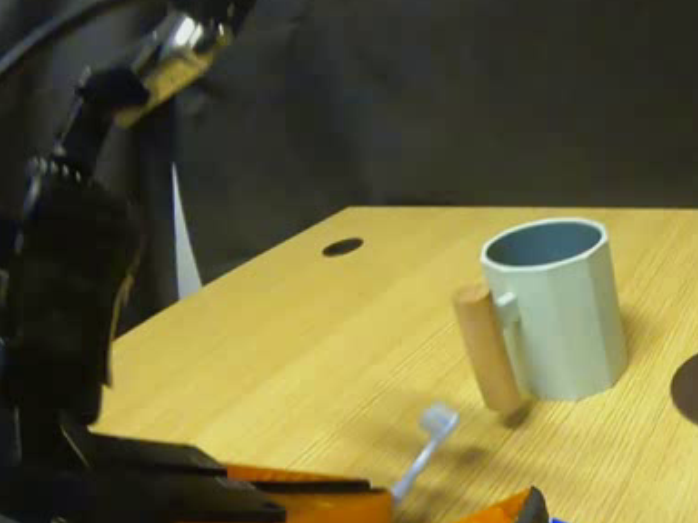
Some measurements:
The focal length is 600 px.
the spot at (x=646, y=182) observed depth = 56.7 centimetres
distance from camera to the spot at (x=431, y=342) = 46.8 centimetres
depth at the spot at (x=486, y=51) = 63.1 centimetres
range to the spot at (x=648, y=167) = 55.8 centimetres
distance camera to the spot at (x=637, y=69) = 51.4 centimetres
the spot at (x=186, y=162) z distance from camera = 94.9 centimetres
